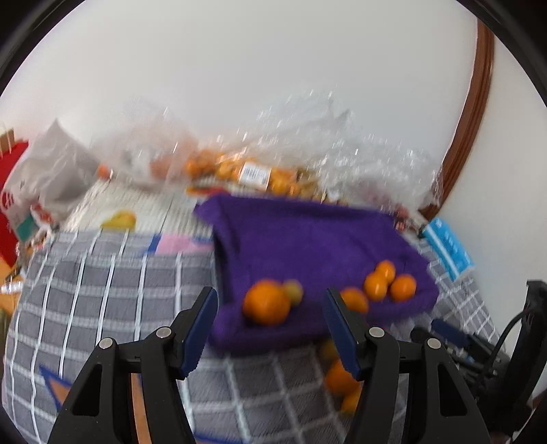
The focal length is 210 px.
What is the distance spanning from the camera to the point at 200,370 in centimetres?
14.7

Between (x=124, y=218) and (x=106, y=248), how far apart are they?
0.062 m

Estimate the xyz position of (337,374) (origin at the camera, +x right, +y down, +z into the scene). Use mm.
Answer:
(58, 119, 147)

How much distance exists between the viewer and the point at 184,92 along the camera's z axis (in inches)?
12.72

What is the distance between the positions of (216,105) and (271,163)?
0.560ft

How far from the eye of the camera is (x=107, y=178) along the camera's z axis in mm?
296

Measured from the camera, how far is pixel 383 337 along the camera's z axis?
2.64 inches

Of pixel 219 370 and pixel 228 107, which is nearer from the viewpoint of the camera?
pixel 219 370

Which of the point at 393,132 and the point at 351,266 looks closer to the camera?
the point at 351,266

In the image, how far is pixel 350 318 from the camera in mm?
82

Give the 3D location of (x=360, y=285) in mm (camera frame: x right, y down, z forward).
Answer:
(124, 66, 265)

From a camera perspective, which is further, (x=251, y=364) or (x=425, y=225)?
(x=425, y=225)

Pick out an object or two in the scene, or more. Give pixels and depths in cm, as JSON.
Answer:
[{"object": "purple towel", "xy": [308, 239], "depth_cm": 31.3}, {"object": "yellow fruit", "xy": [120, 220], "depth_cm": 24.0}, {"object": "blue tissue pack", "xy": [448, 247], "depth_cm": 35.0}]

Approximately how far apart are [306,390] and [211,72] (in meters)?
0.512

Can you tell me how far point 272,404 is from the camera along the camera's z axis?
0.453 ft

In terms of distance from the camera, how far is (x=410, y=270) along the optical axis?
0.985ft

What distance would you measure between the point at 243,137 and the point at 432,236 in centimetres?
48.3

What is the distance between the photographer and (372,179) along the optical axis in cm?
37.5
